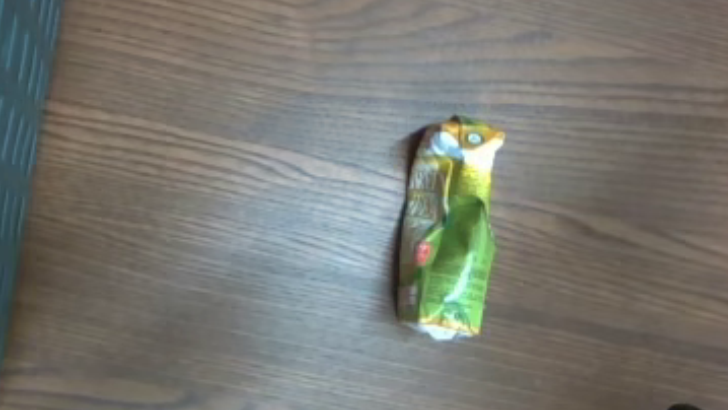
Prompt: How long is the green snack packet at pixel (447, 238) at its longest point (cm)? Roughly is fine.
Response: 14 cm

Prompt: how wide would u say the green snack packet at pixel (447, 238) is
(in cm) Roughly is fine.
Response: 6 cm

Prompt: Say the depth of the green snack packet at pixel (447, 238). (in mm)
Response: 393 mm

